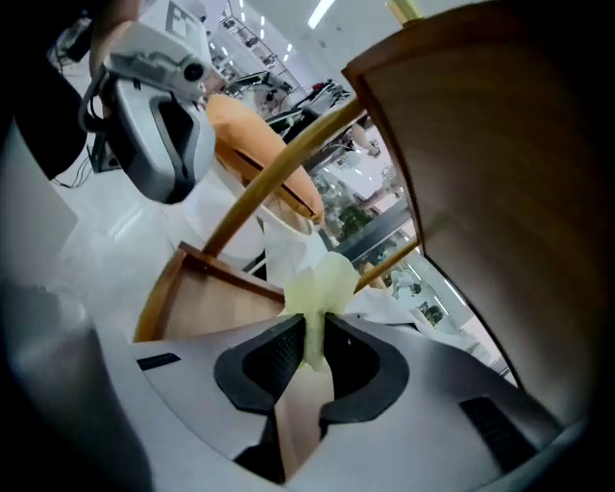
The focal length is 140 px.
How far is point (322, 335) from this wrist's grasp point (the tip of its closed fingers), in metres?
0.022

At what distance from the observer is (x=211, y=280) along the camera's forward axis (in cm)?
12.8

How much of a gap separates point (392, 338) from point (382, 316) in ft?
1.397

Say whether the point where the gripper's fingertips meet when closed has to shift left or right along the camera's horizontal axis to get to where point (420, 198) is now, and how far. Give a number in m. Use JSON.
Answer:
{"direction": "right", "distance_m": 0.122}

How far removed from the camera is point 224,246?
134 mm

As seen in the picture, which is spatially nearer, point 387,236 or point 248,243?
point 248,243

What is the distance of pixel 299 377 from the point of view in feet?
0.447

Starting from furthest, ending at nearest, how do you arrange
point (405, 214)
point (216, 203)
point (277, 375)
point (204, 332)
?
point (405, 214)
point (216, 203)
point (204, 332)
point (277, 375)

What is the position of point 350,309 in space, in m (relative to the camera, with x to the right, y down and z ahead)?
(0.108, 0.190, 0.397)

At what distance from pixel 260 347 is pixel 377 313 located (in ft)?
1.505

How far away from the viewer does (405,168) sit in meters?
0.118

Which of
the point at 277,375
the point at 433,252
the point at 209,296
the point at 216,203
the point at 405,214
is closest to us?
the point at 277,375

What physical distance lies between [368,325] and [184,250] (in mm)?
164

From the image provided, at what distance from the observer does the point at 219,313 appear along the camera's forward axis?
11.5 cm

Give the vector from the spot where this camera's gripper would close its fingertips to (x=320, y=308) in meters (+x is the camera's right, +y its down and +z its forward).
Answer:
(0.013, -0.003, 0.001)

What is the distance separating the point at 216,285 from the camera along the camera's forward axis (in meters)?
0.130

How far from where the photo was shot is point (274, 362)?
0.231 ft

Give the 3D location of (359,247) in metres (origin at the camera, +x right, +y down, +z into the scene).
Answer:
(0.275, 0.015, 0.833)

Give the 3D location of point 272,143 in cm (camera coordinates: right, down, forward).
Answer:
(-9.7, -24.1, 29.8)

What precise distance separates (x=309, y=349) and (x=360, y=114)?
191mm

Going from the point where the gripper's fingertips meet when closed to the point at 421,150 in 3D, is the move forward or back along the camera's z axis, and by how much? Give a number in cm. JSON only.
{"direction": "back", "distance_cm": 2.5}

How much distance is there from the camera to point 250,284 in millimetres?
156

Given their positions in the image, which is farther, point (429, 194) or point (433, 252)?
point (433, 252)

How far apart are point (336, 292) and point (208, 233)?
537 mm

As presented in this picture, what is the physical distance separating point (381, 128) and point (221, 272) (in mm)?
199

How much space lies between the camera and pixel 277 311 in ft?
0.579

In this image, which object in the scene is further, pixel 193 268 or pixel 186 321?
pixel 193 268
